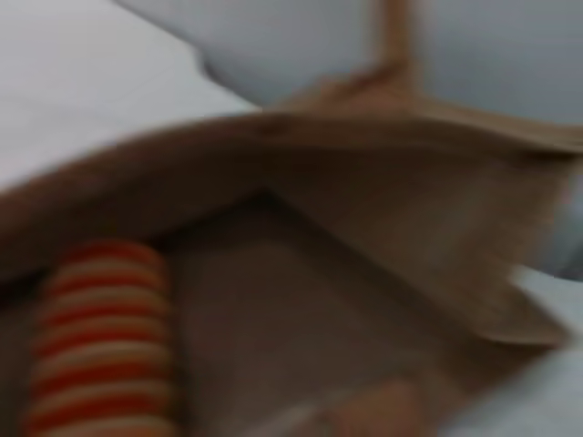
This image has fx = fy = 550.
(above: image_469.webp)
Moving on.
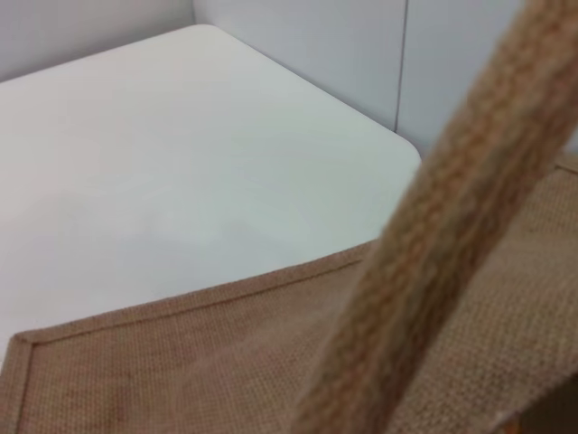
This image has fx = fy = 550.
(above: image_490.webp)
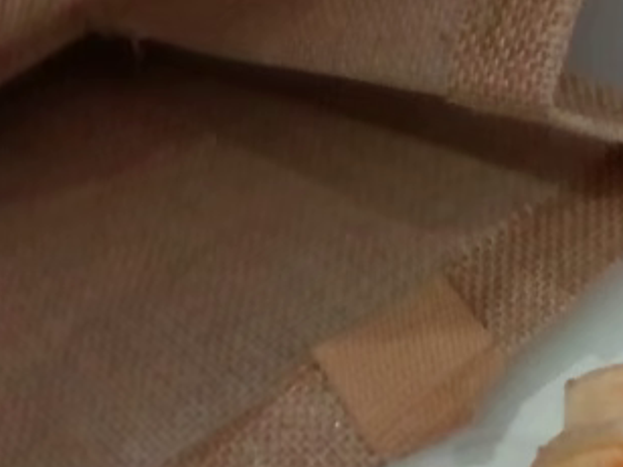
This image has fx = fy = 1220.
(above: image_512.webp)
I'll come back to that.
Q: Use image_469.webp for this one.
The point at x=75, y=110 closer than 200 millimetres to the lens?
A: no
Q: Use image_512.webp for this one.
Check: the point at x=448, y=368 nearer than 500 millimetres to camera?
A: yes
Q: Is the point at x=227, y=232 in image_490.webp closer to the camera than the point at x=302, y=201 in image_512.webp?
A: no
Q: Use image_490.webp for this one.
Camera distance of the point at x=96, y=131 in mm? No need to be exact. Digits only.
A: 552
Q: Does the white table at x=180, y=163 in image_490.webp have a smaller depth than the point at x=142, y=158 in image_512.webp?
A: no
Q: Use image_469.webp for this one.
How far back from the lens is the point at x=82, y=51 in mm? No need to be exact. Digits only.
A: 513
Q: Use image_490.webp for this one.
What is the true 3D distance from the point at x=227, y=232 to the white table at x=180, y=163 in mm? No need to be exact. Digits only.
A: 110
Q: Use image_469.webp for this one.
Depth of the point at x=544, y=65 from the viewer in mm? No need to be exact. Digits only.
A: 312
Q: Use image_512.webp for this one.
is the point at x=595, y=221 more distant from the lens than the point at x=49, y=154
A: no
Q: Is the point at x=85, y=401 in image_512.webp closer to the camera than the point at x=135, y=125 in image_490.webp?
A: yes
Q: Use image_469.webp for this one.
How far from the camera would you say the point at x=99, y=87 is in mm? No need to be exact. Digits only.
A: 474
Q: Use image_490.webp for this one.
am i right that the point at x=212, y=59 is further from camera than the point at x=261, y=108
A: yes
